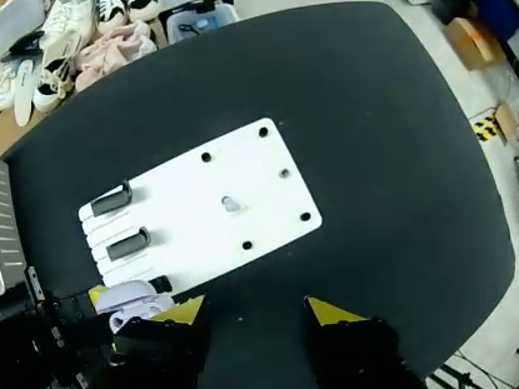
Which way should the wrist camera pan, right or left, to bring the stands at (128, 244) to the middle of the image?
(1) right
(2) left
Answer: (2) left
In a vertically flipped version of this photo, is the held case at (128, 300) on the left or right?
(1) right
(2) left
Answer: (2) left
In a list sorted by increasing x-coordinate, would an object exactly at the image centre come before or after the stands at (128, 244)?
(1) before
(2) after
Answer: (2) after
